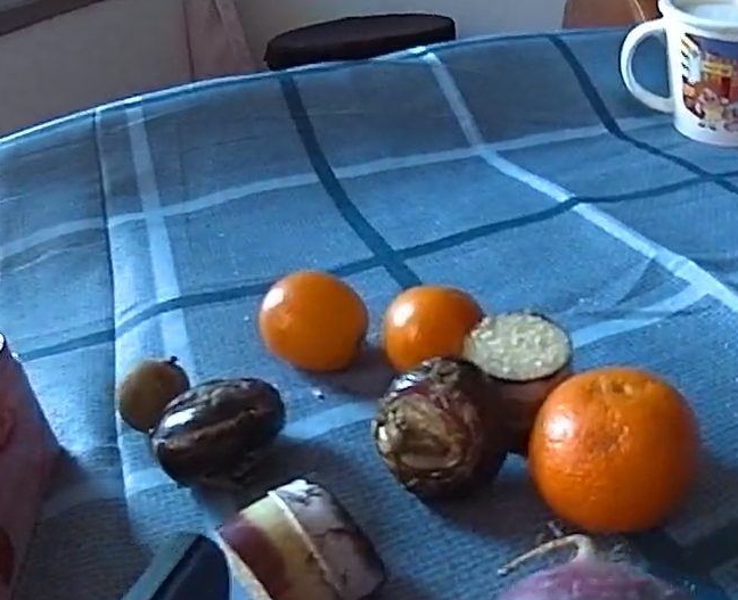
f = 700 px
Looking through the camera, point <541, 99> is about 46 cm away.
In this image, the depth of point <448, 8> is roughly 234 cm.
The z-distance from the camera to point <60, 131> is 42 cm.
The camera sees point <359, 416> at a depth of 23 cm.
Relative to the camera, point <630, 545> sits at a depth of 17 cm.
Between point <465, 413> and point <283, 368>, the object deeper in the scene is point <283, 368>.
